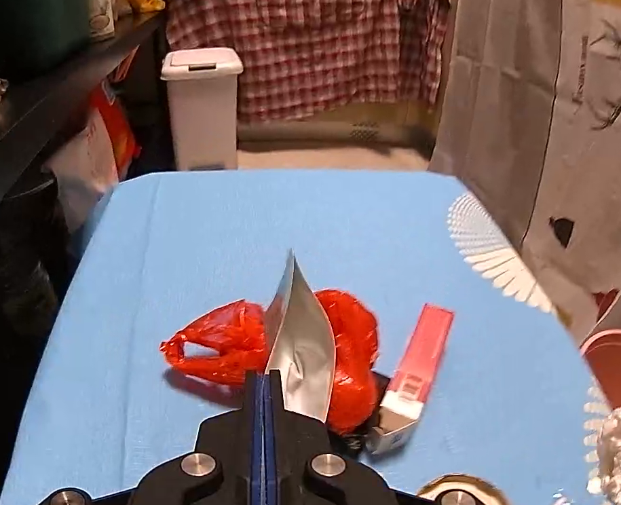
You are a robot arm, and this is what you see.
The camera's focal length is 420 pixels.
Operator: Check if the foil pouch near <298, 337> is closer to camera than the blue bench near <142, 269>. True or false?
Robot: true
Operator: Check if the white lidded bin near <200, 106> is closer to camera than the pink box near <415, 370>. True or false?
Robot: false
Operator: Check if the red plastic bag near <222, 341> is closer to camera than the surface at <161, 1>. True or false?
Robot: true
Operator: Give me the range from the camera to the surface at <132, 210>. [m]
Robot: approximately 0.44 metres
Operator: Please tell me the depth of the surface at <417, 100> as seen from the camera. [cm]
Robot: approximately 125 centimetres
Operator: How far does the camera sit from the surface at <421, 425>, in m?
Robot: approximately 0.27 metres
